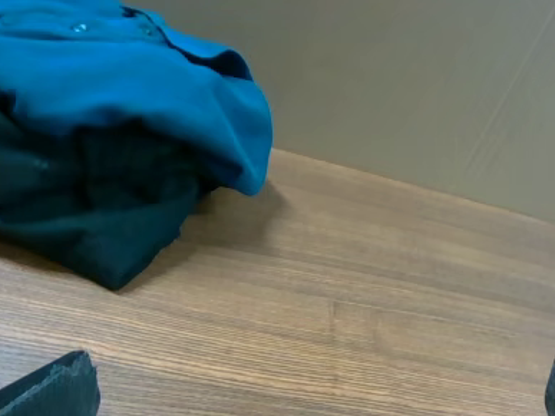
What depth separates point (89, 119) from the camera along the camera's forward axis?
1.031ft

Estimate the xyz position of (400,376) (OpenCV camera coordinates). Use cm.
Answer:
(9.0, 12.3, 33.1)

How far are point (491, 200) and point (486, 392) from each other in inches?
14.48

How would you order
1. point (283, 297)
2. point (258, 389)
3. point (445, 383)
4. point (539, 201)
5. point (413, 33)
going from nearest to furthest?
point (258, 389) → point (445, 383) → point (283, 297) → point (413, 33) → point (539, 201)

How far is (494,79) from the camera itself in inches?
21.69

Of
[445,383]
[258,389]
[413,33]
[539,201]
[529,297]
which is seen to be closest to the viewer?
[258,389]

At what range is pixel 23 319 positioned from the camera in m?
0.303

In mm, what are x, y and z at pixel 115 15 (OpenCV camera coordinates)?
(-148, -178, 447)

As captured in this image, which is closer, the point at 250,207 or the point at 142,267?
the point at 142,267

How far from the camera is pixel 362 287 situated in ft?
1.349

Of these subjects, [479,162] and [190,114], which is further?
[479,162]

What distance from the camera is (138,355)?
29.9cm

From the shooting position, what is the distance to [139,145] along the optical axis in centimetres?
34.6

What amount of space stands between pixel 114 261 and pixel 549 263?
1.624ft

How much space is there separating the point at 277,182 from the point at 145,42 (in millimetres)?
207

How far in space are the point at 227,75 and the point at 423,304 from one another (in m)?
0.279

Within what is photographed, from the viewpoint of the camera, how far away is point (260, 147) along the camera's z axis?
43.3cm

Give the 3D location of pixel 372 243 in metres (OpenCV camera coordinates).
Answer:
(0.100, 0.037, 0.480)

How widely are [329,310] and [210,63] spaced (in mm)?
244

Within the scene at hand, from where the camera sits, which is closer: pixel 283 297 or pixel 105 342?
pixel 105 342

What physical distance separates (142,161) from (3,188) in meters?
0.088

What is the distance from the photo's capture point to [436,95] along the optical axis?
56.6 cm

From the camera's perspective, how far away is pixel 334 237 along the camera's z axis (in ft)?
1.541
